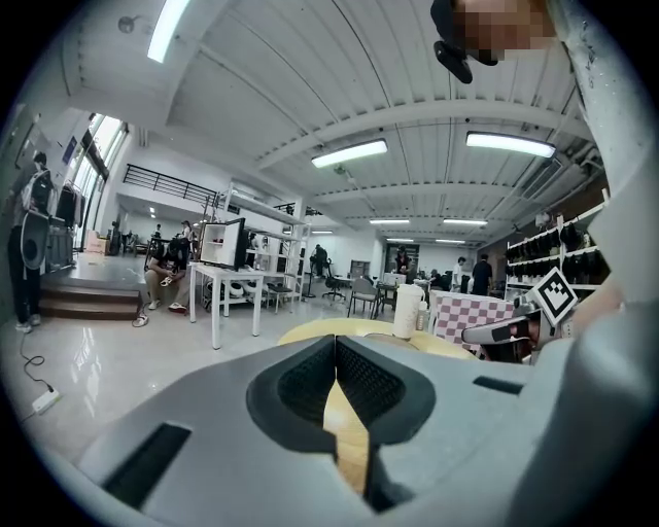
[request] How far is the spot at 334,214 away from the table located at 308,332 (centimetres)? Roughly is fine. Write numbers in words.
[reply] Four hundred eighty-one centimetres
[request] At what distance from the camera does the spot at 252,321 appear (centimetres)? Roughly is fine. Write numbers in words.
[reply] Two hundred centimetres
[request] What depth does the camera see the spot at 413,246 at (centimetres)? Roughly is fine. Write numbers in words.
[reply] Four hundred eighty-six centimetres
